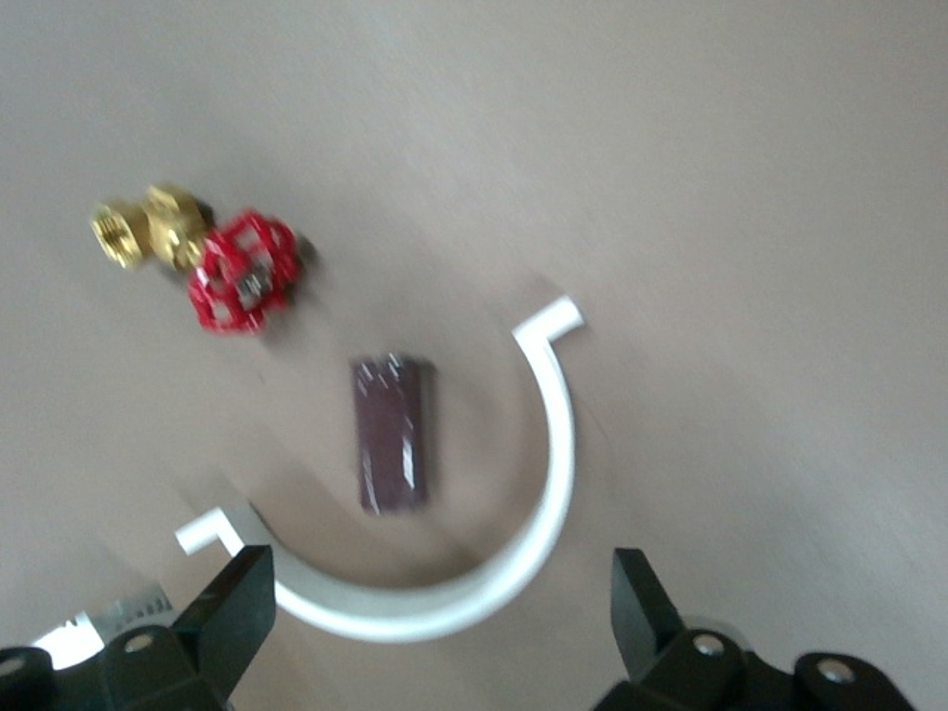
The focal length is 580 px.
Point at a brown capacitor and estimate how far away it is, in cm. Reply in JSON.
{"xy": [390, 381], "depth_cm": 22.5}
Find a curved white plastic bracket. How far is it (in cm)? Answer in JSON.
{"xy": [344, 608], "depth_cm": 24.7}
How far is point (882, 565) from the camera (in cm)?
23.0
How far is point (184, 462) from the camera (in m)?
0.270
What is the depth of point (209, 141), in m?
0.251
